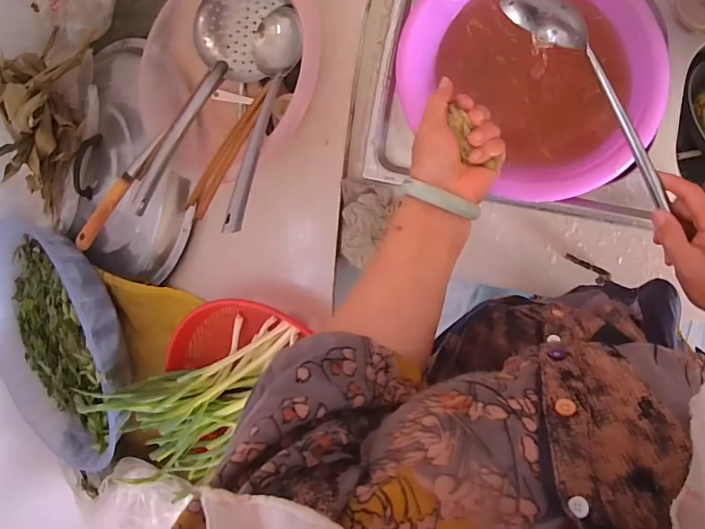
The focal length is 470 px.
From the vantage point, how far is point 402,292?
0.380 m

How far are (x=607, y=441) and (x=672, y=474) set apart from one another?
4.0 cm

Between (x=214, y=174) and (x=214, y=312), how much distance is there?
239 millimetres

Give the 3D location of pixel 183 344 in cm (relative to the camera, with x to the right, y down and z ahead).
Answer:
(-28.0, 13.2, 71.8)

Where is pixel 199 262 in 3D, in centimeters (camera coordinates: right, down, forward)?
(-24.7, 0.3, 72.2)

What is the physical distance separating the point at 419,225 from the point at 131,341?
2.145 ft

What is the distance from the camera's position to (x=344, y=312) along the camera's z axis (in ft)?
1.279

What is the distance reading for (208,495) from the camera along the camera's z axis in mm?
172

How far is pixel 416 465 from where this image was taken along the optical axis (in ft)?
0.744

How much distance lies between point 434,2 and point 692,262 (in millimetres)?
454

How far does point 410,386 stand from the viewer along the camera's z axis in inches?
13.51

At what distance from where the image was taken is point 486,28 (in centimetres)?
56.5

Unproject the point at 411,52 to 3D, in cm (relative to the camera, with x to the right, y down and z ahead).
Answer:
(6.8, -27.7, 56.6)

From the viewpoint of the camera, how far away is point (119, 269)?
75.0cm

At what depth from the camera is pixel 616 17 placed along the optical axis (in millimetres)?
462

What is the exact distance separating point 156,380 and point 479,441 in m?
0.591

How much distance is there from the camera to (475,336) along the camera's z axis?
15.76 inches
